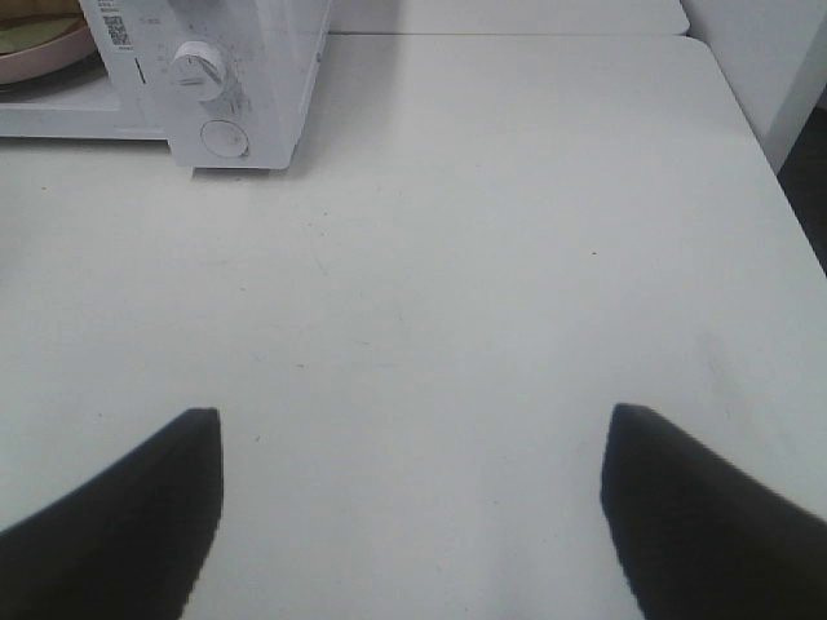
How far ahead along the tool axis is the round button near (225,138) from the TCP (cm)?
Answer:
It's 41.0 cm.
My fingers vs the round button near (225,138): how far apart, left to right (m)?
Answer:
0.136 m left or so.
